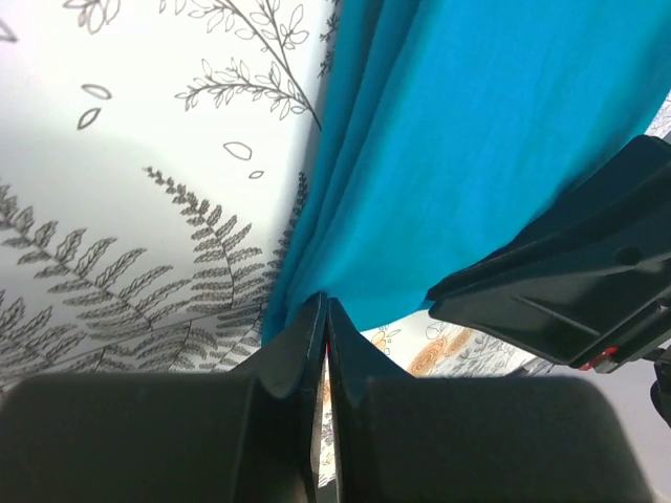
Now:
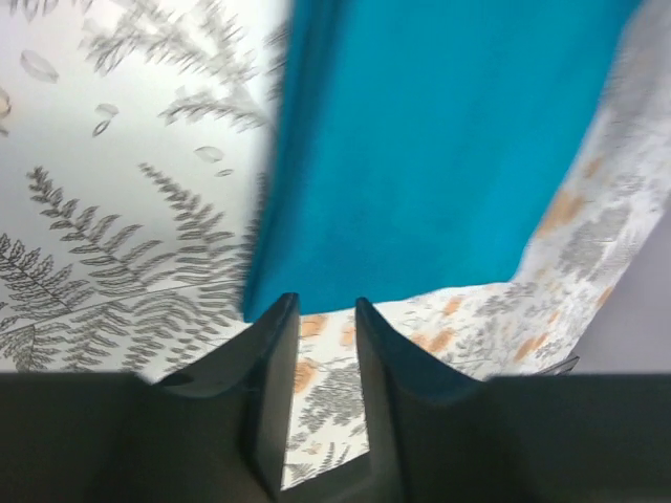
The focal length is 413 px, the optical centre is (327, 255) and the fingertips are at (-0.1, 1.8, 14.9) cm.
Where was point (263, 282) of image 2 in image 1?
[295, 299]
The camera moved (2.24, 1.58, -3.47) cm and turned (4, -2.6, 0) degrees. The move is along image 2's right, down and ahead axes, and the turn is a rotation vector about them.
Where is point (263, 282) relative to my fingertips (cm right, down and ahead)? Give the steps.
Match in image 1: (295, 299)
Lens distortion: small
Without the rotation = (295, 299) rotated by (-4, 2.6, 0) degrees = (314, 328)
Shift in x = 314 - 263 = 51 px
Pixels from centre = 314 - 327 = -13 px
Depth = (focal length * move right - pixels from centre * move ahead) / shift = (413 * 2.24 - (-13) * (-3.47)) / 51 = (925.12 - 45.11) / 51 = 880.01 / 51 = 17.3 cm
Right of the camera = (x - centre x) * depth / focal length = (263 - 327) * 17.3 / 413 = -2.7 cm
Down from the camera = (y - centre y) * depth / focal length = (282 - 255) * 17.3 / 413 = 1.1 cm
From the fingertips = (right, down, depth) - fingertips = (-2.7, 1.1, 17.3) - (-0.1, 1.8, 14.9) = (-2.6, -0.7, 2.4) cm
Would closing now pinch that exact spot? no
